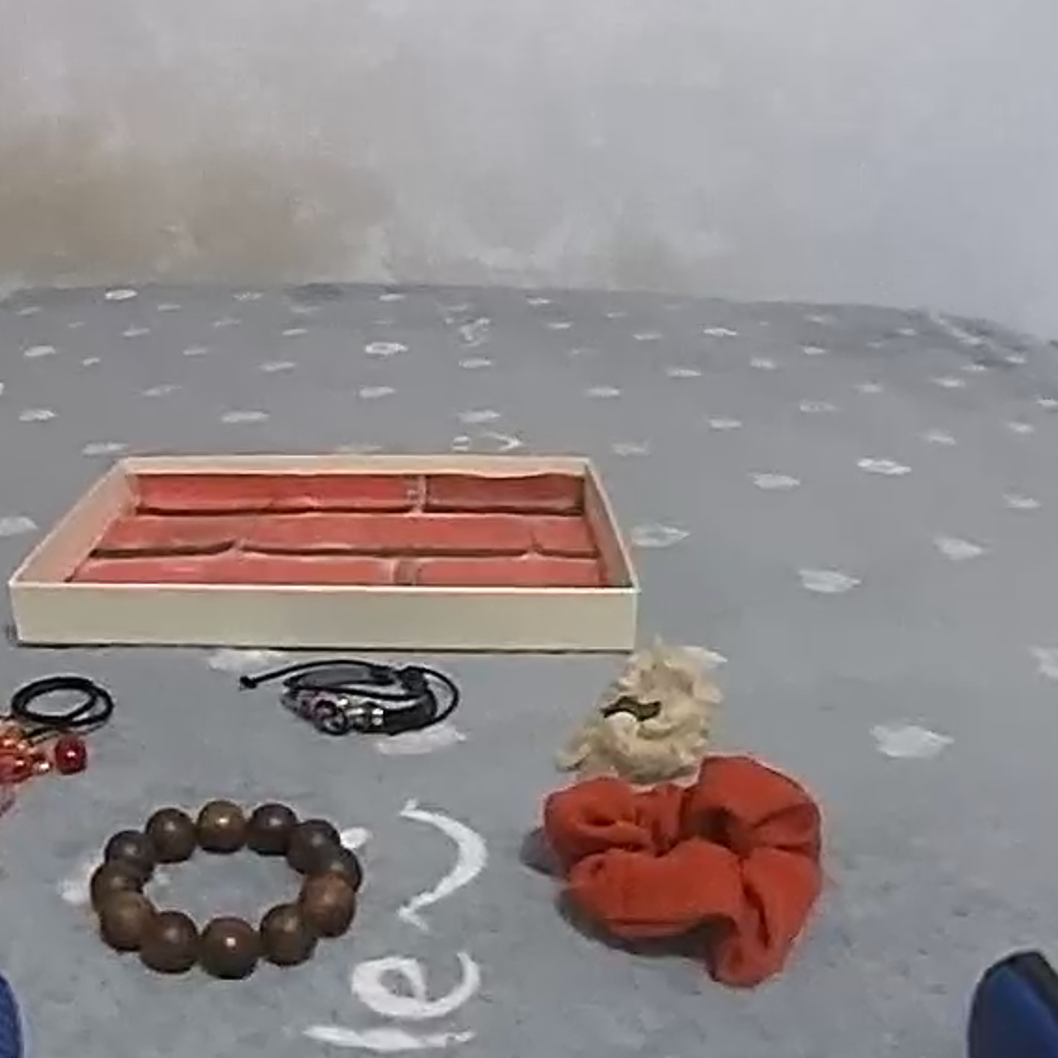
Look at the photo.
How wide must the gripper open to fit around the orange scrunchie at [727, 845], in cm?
Around 9.5 cm.
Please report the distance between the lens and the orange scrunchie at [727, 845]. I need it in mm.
Around 378 mm.
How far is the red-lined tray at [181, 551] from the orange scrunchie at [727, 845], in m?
Around 0.442 m.
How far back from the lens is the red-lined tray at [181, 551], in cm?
Around 70.3 cm.
